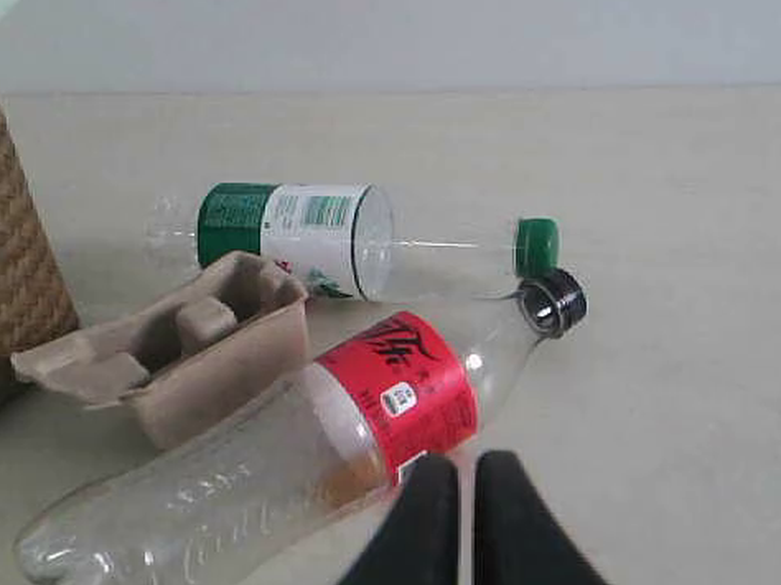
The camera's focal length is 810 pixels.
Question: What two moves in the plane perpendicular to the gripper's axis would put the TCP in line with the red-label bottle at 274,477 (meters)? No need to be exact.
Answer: Left: 0.07 meters, then down: 0.10 meters.

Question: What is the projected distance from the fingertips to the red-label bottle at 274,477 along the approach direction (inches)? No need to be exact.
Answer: 6 inches.

